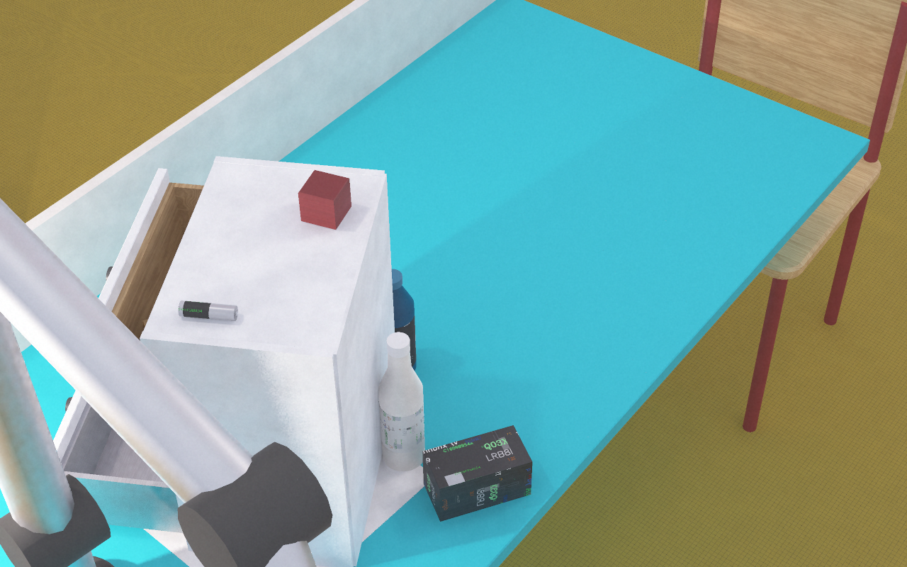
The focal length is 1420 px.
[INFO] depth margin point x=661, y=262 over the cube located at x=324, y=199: 0.58 m
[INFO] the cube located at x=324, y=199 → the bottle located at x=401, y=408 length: 0.33 m
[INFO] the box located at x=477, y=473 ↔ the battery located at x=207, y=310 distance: 0.47 m
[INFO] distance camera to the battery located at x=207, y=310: 1.61 m
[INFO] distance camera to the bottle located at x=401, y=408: 1.89 m
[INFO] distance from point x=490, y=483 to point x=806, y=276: 1.58 m
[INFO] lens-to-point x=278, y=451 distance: 1.27 m
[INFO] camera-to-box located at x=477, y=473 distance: 1.88 m
